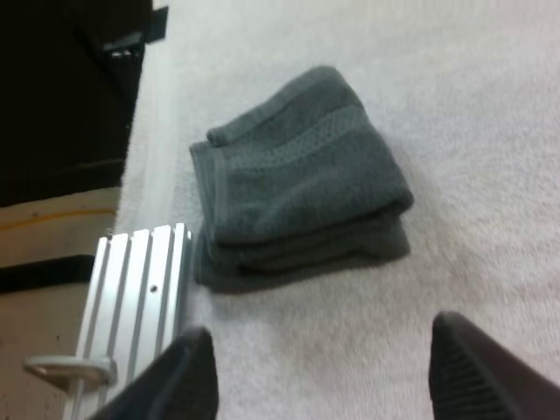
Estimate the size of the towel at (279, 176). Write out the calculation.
True span ≈ 15.4 cm
Edge pixels: (199, 191), (391, 156)
Span in the image = sqrt((391 - 199)^2 + (191 - 156)^2) = 195 px
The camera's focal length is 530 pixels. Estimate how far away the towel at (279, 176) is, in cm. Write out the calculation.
Distance = focal length * true span / span in the image = 530 * 15.4 / 195 = 41.9 cm
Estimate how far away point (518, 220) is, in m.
0.399
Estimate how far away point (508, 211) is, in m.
0.406
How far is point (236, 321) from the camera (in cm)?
40.1
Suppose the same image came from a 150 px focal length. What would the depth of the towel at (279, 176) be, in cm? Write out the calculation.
Distance = focal length * true span / span in the image = 150 * 15.4 / 195 = 11.8 cm
